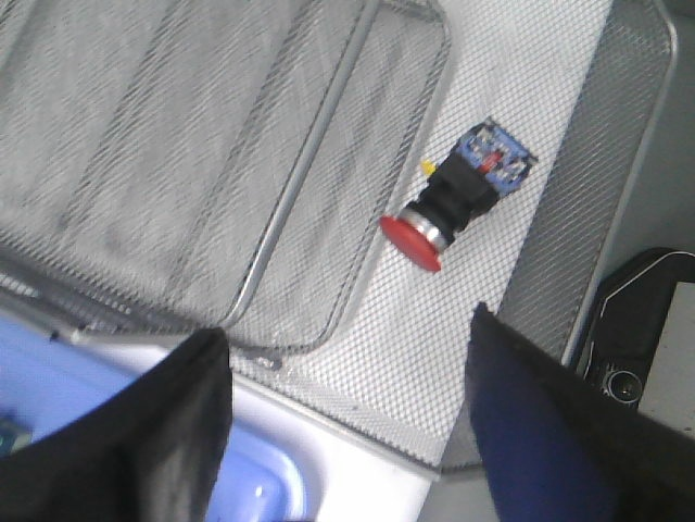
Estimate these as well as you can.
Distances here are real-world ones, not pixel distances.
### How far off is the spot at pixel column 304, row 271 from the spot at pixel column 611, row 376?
0.727 metres

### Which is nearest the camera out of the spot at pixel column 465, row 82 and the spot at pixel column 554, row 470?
the spot at pixel column 554, row 470

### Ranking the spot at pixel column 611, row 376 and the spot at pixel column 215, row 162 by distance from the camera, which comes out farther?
the spot at pixel column 611, row 376

